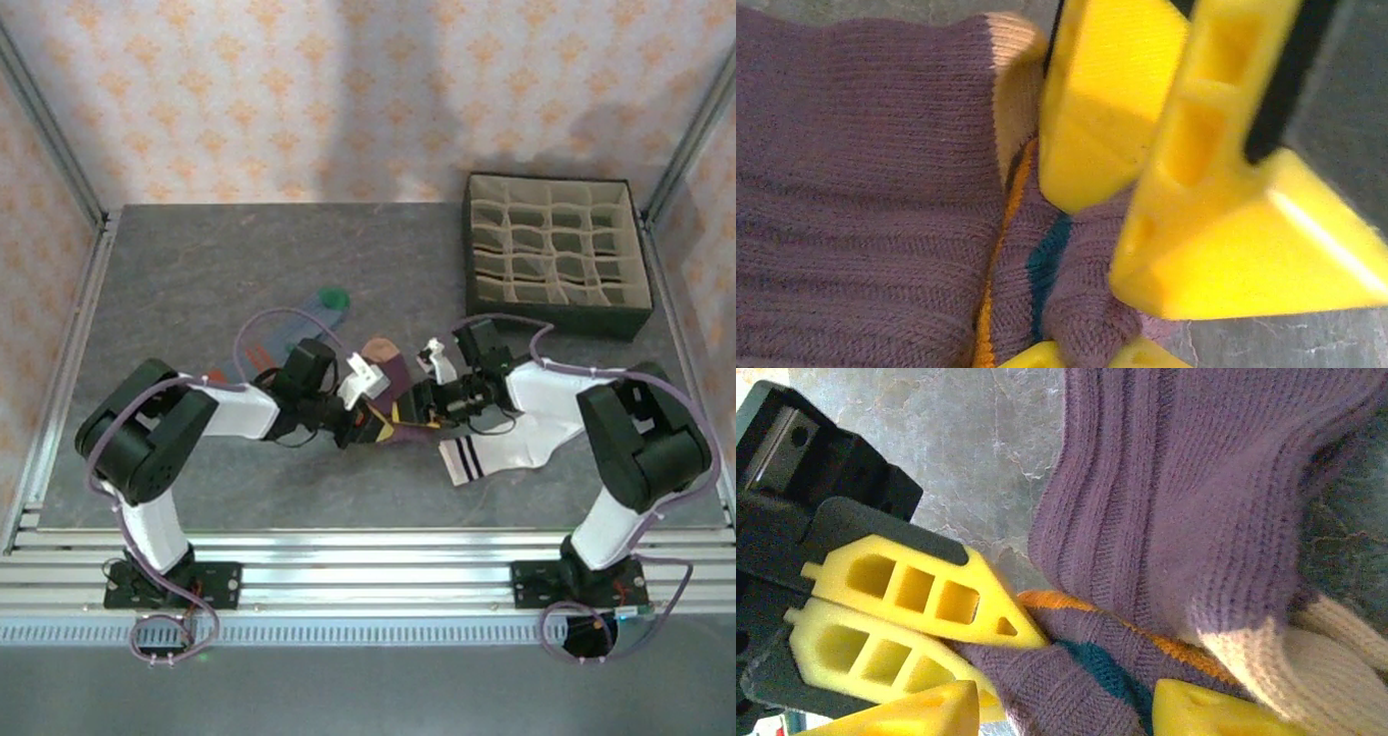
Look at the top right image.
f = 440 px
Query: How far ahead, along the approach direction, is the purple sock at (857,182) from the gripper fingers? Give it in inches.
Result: 0.8 inches
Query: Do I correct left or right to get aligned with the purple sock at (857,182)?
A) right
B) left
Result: B
